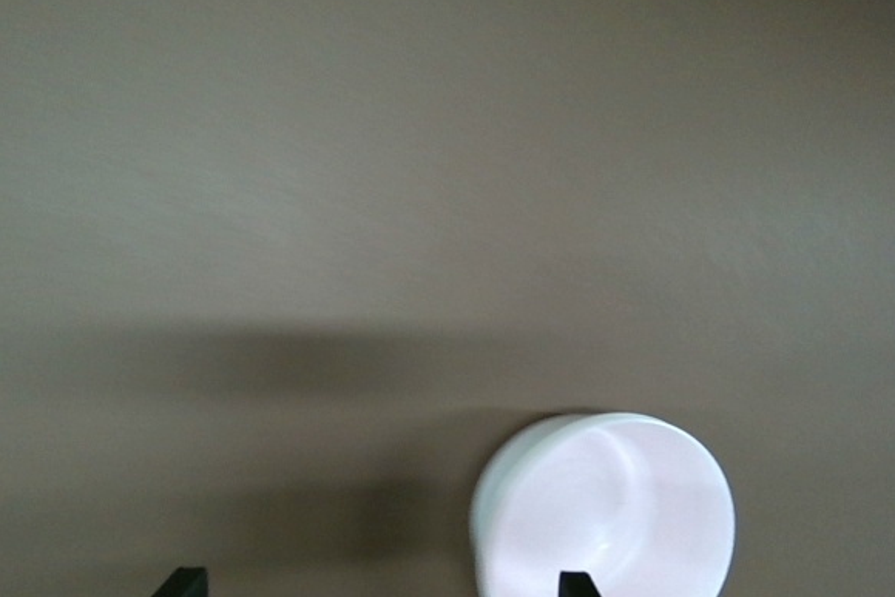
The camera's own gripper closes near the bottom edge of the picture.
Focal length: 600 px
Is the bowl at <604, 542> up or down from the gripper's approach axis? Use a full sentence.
It's down.
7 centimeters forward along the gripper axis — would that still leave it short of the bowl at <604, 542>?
Yes
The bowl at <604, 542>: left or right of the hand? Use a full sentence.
The bowl at <604, 542> lies to the gripper's right.
